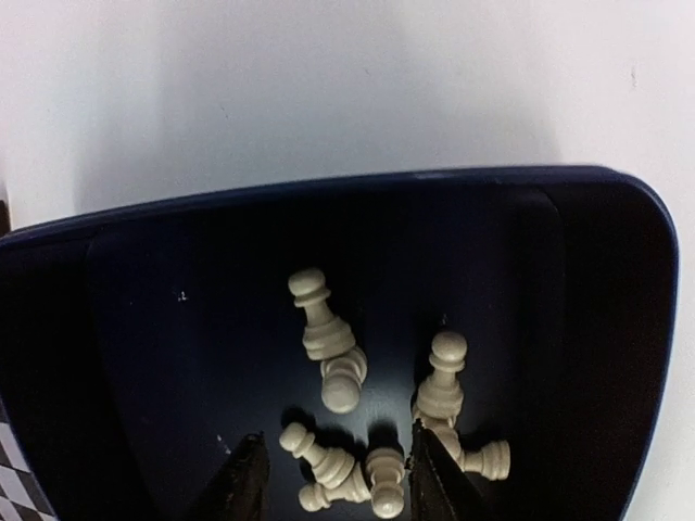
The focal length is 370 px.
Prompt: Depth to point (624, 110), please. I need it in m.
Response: 0.109 m

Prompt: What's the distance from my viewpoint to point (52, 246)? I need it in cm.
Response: 10.2 cm

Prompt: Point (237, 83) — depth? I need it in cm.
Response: 11.6 cm

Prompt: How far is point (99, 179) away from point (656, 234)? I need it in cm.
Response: 17.7 cm

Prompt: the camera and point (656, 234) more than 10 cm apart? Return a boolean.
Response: false

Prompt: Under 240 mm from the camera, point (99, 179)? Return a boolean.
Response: true

